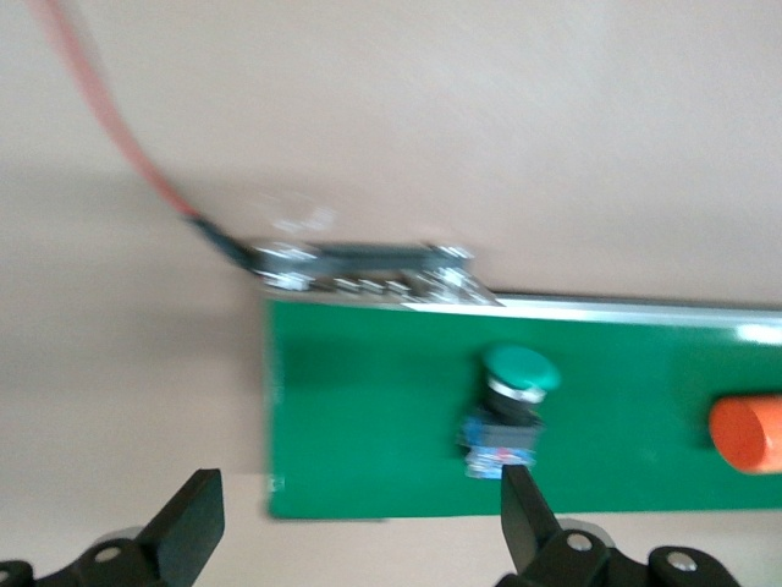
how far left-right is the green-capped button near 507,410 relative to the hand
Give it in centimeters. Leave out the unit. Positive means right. 8
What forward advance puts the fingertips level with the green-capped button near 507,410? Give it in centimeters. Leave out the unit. 12
